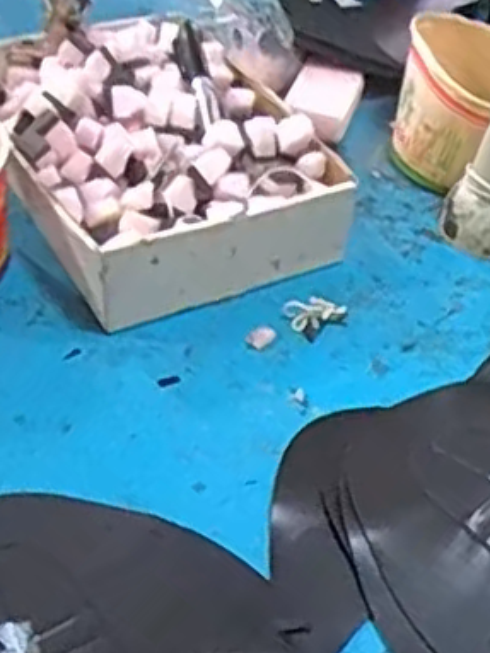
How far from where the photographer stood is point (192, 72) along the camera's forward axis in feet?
2.439

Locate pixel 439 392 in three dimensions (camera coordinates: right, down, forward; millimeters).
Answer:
(114, 39, 576)

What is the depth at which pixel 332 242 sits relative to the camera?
2.207 feet

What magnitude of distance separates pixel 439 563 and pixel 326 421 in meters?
0.114

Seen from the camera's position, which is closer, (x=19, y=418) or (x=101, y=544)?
(x=101, y=544)

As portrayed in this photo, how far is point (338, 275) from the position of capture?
2.221 feet

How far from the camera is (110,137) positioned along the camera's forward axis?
685mm

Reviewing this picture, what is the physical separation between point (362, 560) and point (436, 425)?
9.8 cm

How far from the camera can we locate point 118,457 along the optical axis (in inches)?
21.70

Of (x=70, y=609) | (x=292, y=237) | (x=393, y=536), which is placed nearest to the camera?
(x=70, y=609)

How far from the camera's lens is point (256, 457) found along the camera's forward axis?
55.6 cm

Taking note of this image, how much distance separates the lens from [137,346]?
62.0cm

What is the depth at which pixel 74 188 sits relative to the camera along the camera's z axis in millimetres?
657

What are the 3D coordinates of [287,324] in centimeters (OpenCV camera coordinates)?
(2.8, 0.0, 63.7)

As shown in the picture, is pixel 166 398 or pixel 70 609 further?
pixel 166 398

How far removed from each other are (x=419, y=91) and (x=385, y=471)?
12.93 inches

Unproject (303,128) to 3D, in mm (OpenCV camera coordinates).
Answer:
(40, -133, 689)

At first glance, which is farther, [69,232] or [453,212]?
[453,212]

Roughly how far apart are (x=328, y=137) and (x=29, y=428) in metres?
0.343

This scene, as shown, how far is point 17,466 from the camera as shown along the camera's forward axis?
0.543 meters

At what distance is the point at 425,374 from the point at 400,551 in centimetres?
14.6

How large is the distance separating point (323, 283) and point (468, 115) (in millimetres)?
166

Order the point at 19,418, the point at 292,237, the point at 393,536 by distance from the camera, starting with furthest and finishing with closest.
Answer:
the point at 292,237 → the point at 19,418 → the point at 393,536
